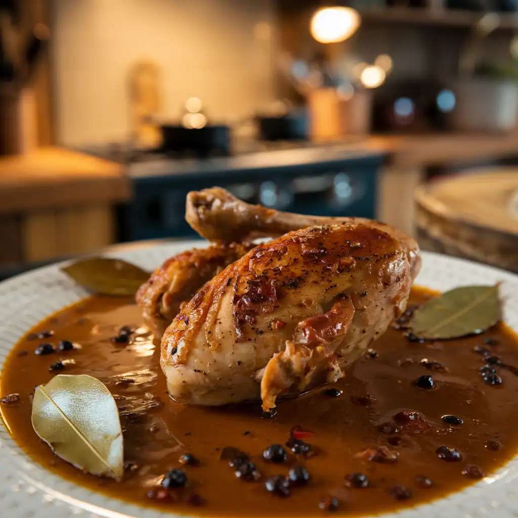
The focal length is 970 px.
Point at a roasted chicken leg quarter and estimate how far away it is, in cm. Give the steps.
Position in the image: (289, 313)
Edge pixels: (167, 380), (415, 245)
Span in pixels = sqrt((415 - 167)^2 + (380 - 245)^2) = 282 px
Physical span: about 13.2 cm
Depth = focal length * physical span / span in pixels = 970 * 13.2 / 282 = 45.4 cm
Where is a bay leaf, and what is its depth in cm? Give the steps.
Position in the image: (81, 423)
Edge pixels: (48, 382), (121, 479)
Span in pixels = sqrt((121 - 48)^2 + (479 - 382)^2) = 121 px
Physical span: about 5.4 cm
Depth = focal length * physical span / span in pixels = 970 * 5.4 / 121 = 43.3 cm
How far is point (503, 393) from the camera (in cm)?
46.1
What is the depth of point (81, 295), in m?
0.55
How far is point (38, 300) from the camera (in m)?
0.54
